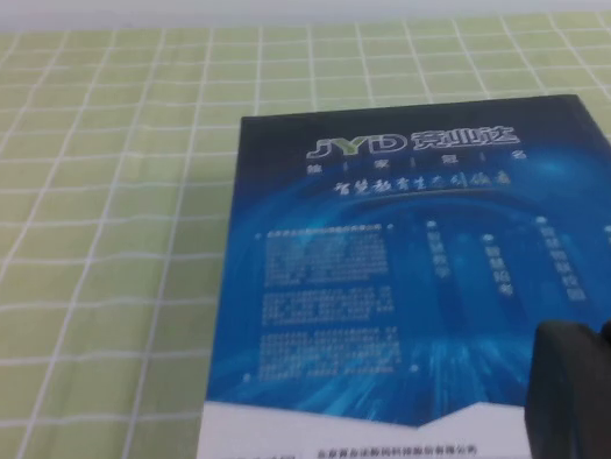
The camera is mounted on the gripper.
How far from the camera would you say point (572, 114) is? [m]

About 0.418 m

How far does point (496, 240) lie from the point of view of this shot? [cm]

About 33.5 cm

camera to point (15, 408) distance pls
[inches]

About 13.8 in

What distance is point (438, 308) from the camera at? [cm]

About 30.4 cm

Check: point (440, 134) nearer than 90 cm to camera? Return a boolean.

True

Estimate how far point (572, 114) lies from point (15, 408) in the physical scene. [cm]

About 34.4 cm

